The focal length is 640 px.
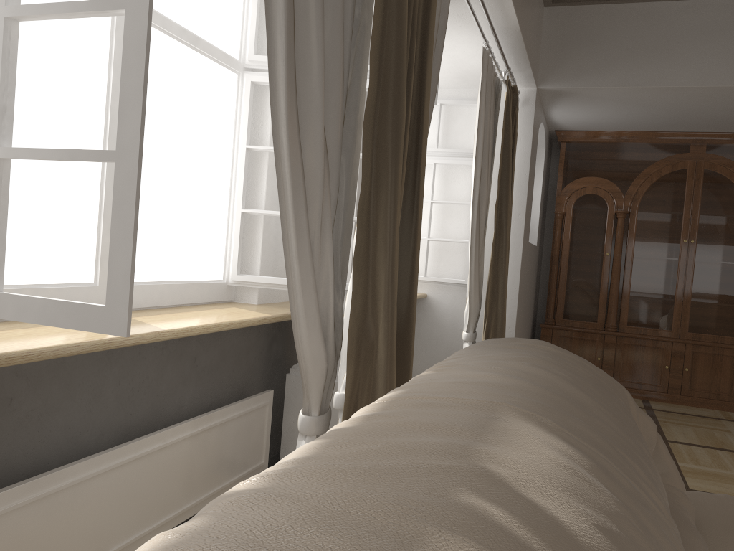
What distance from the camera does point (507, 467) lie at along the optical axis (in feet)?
1.79

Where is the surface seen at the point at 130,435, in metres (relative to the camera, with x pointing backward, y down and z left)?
(-2.06, 0.52, 0.77)

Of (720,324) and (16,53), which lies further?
(720,324)

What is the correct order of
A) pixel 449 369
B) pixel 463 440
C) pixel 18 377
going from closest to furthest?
1. pixel 463 440
2. pixel 449 369
3. pixel 18 377

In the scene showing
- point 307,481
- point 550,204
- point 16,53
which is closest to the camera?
point 307,481

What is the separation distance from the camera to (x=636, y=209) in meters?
5.53

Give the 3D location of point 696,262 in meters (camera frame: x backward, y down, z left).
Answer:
(-5.39, -0.11, -2.79)

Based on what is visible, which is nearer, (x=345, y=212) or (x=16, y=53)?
(x=16, y=53)

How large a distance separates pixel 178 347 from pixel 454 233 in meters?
2.74

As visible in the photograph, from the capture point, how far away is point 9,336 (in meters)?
1.49

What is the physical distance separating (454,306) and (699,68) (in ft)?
7.31

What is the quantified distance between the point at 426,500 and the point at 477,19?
119 inches

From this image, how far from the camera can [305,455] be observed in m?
0.57

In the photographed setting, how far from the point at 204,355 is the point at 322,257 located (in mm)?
1047

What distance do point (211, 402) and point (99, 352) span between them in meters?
0.68

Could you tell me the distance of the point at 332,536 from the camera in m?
0.38

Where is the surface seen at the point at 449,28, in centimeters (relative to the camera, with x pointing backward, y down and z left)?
(-341, -133, -44)

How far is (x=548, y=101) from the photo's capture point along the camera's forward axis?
475 cm

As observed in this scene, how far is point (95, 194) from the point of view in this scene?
200 cm

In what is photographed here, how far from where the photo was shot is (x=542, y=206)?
578 cm

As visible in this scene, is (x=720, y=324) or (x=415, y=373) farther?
(x=720, y=324)

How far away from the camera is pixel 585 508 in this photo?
53 centimetres

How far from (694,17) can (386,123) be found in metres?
3.43
